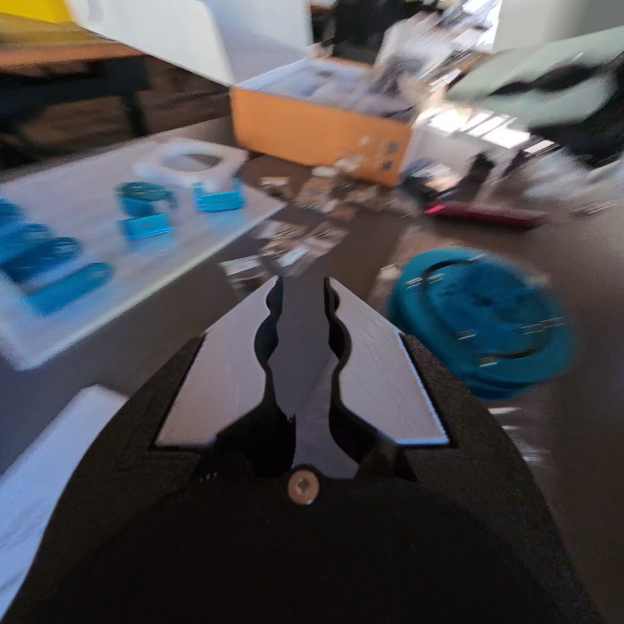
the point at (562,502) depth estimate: 0.202 metres
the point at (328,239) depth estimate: 0.348 metres
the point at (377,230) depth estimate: 0.373 metres
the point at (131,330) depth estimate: 0.241 metres
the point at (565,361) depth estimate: 0.181 metres
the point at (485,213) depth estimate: 0.396 metres
